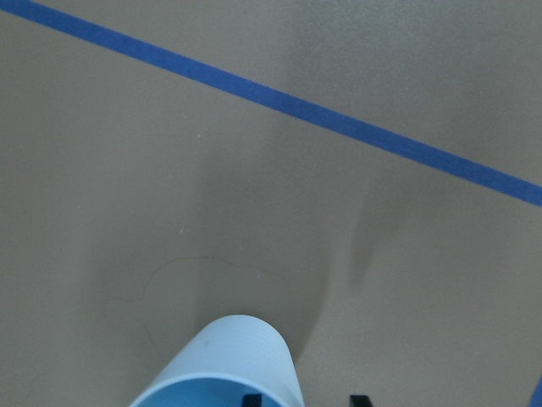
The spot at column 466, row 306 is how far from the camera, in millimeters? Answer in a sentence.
That's 214 millimeters.
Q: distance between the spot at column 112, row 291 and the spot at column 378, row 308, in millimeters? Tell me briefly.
Best guess: 151 millimeters.
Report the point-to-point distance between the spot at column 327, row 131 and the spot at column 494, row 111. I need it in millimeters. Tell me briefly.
Close to 87 millimeters.
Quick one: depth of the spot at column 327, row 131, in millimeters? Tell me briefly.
Close to 208 millimeters.
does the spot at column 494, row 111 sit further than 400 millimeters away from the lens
No.
